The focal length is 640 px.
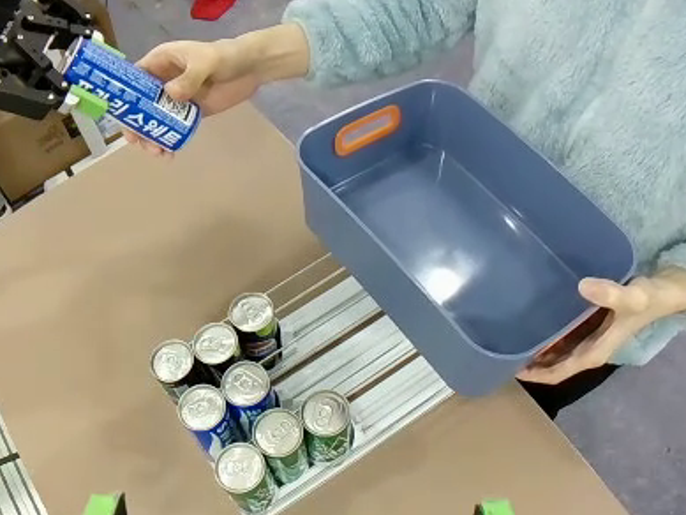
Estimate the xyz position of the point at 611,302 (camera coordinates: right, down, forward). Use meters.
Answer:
(0.222, 0.032, 0.493)

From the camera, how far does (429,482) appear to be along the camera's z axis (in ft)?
2.375

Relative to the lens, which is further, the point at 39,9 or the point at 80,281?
the point at 80,281

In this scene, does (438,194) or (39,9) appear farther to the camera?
(438,194)

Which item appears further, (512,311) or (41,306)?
(41,306)

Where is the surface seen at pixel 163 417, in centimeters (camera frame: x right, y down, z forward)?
(-23.1, 20.4, 77.5)

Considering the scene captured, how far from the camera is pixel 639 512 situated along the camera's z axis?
4.995ft

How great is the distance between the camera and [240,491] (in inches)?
23.14

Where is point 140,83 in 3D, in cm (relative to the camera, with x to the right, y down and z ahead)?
(-17.2, -15.4, 51.7)

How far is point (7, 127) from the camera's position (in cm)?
189.3

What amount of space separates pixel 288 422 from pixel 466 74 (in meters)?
2.071

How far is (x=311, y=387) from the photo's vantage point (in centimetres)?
78.8

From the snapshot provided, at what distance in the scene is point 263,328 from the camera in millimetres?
710

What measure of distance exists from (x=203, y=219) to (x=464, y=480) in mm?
536

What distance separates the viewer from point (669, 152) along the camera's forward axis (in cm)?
53.9

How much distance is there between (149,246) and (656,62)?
0.727 meters

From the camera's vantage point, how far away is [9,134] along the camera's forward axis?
1.915 meters

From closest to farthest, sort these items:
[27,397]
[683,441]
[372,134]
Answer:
[372,134], [27,397], [683,441]

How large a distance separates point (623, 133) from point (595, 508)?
447 mm

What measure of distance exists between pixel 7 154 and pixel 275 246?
5.032 ft

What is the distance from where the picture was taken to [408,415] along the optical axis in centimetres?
76.5

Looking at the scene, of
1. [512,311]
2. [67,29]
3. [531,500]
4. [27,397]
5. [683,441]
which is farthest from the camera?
[683,441]

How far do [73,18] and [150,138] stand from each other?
136 millimetres
